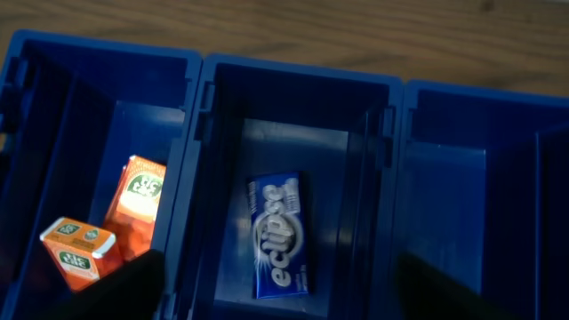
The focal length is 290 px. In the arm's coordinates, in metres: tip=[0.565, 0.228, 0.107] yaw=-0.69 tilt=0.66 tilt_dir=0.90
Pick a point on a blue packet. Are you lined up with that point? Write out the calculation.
Blue packet: at (280, 233)
Spot straight below the gripper: (286, 233)
Gap right in the image ≈ -0.004 m
Gap up in the image ≈ 0.000 m
Image right, in the arm's axes = (cos(yaw), sin(yaw)) = (cos(-0.69), sin(-0.69)) = (0.771, -0.637)
Image up, in the arm's axes = (-sin(yaw), cos(yaw)) = (0.637, 0.771)
Move = gap right × image right + gap up × image up = -0.004 × (0.771, -0.637) + 0.000 × (0.637, 0.771) = (-0.003, 0.003) m
New position = tip + move = (0.565, 0.228) + (-0.003, 0.003) = (0.562, 0.231) m
Length of the move = √((-0.003)² + 0.003²) = 0.004 m
Lined up (within 0.02 m)? 0.004 < 0.02, so yes
